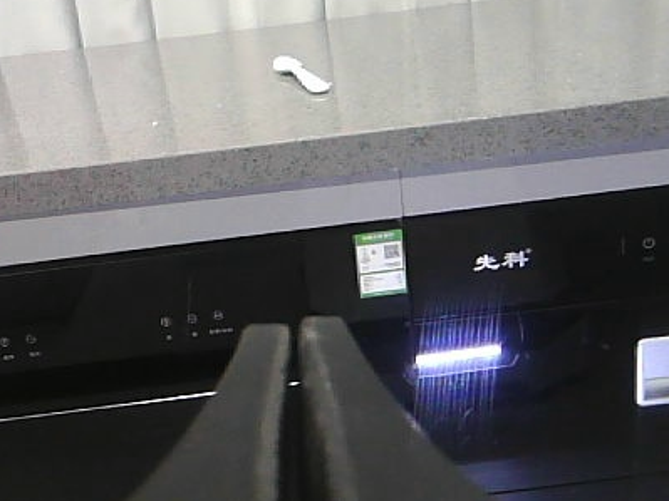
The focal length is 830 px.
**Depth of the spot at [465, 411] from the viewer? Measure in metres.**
Around 0.849 m.

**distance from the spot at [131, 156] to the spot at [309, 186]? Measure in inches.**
My estimate is 6.2 in.

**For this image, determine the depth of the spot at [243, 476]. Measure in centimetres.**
8.0 cm or so.

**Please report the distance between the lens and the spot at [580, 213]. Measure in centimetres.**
Maybe 77.3 cm.

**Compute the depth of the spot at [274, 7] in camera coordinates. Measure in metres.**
Looks like 1.278 m.

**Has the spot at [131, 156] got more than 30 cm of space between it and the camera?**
yes

